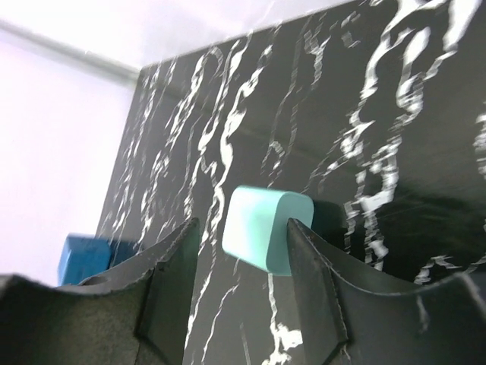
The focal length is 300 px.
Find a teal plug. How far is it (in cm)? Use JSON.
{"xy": [266, 228], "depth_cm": 15.2}
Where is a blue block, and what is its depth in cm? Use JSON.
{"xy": [83, 259], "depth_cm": 42.6}
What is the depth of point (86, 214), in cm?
60.4
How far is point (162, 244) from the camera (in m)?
0.11
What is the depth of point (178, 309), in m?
0.10
